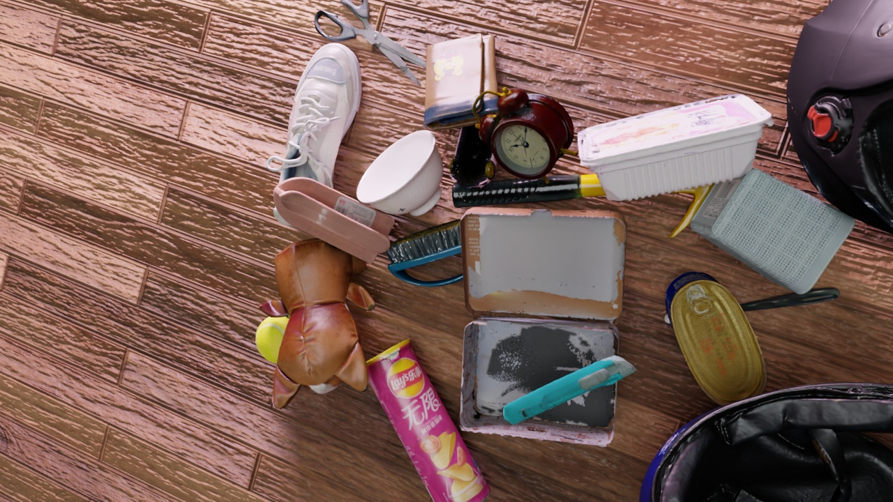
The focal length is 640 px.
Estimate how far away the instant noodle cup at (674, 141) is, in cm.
64.7
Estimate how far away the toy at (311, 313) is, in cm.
78.1
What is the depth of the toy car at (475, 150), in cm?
76.4
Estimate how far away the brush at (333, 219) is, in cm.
75.5
